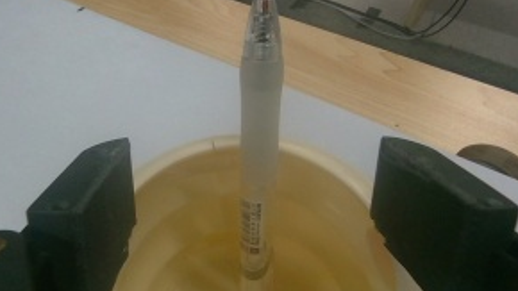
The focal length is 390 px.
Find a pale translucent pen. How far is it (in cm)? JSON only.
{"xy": [259, 100], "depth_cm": 10.1}
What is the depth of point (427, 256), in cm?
8.1
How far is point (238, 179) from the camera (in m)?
0.147
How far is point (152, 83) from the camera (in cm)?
28.5
